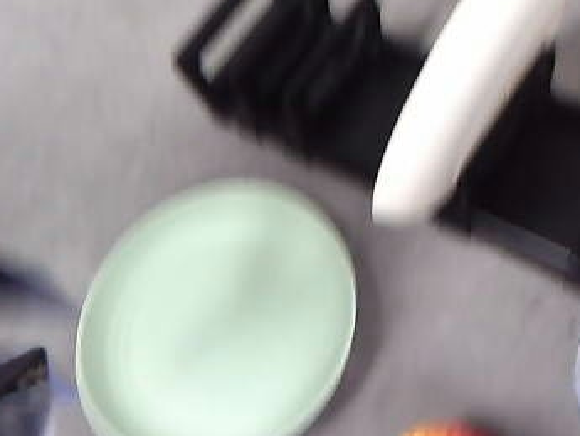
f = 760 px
* **camera depth of the green plate located at 217,327:** 520 millimeters
* **the spot at 246,199 depth (from camera):** 541 millimeters
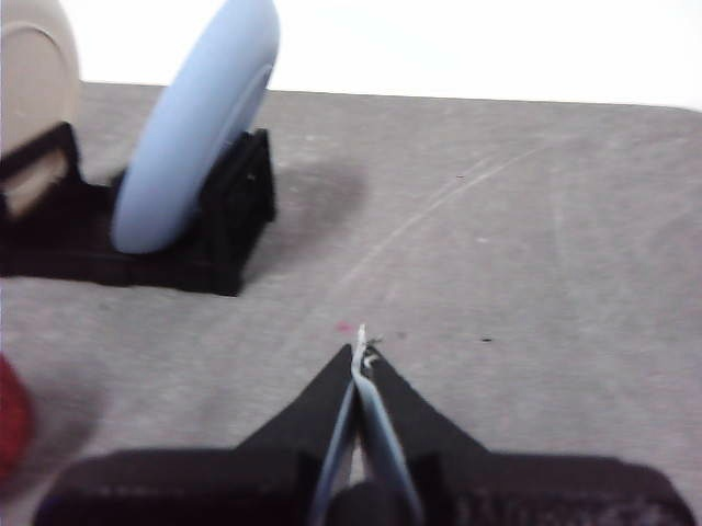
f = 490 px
* **camera depth of the spot at 372,427:** 101 millimeters
* **the apple located at 12,429 depth (from camera):** 223 millimeters
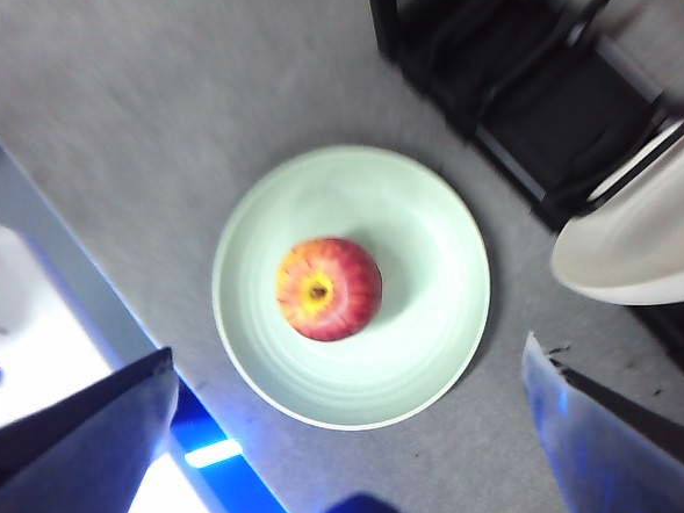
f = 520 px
* **camera depth of the apple located at 328,290:** 333 millimeters
* **the spot at 337,149 depth (from camera):** 388 millimeters
